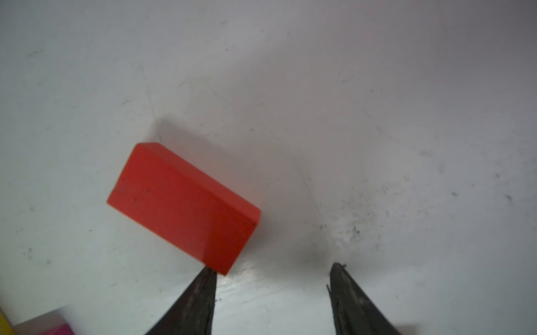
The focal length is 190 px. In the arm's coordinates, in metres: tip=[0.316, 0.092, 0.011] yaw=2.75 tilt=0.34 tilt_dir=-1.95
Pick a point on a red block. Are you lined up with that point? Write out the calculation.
Red block: pixel (165, 193)
Going straight down, the gripper lands at: (277, 269)
Offset right in the picture ≈ -0.047 m
Offset up in the picture ≈ 0.042 m
Picture right, in the arm's axes = (cos(yaw), sin(yaw)) = (cos(2.75), sin(2.75)) = (-0.924, 0.382)
Picture up, in the arm's axes = (-sin(yaw), cos(yaw)) = (-0.382, -0.924)
Move = offset right · picture right + offset up · picture up = -0.047 · (-0.924, 0.382) + 0.042 · (-0.382, -0.924) = (0.027, -0.057) m
Target = tip + move = (0.316, 0.092) + (0.027, -0.057) = (0.343, 0.035) m
Length of the move = √(0.027² + (-0.057)²) = 0.063 m
Lined up (within 0.02 m)? 0.063 ≥ 0.02, so no
